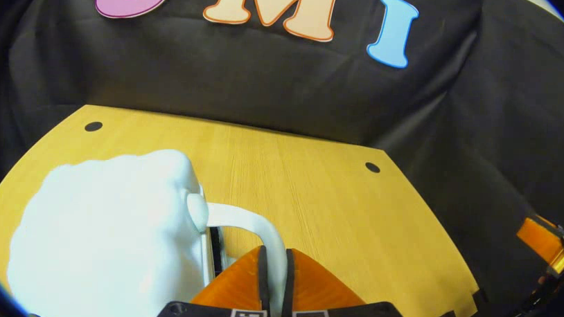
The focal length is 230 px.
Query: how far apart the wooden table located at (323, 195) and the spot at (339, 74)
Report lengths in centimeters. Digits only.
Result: 39
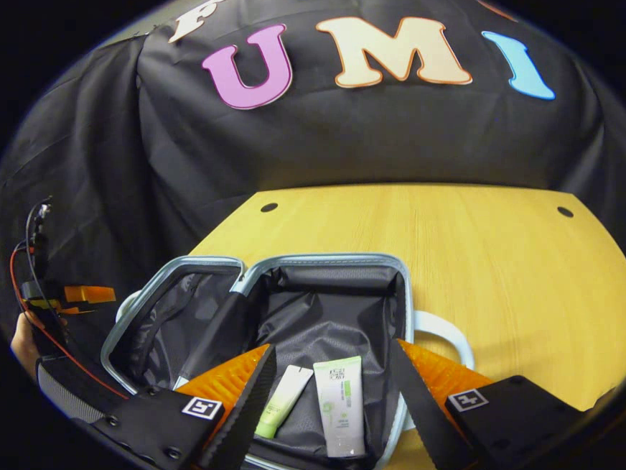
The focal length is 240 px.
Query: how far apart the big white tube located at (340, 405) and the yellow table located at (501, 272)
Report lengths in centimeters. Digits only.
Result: 31
